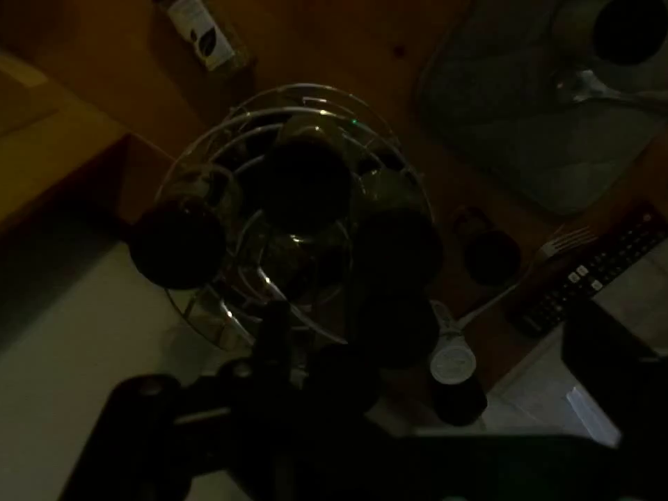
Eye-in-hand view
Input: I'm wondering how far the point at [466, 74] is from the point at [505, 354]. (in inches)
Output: Approximately 11.8 inches.
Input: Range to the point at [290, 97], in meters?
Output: Looks like 0.440 meters.
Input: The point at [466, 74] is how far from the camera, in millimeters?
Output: The point at [466, 74] sits about 433 millimeters away.
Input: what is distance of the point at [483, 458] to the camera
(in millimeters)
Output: 90 millimeters.
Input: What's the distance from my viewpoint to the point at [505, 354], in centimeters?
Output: Its depth is about 55.8 centimeters.
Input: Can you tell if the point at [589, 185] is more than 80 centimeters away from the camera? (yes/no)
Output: No.
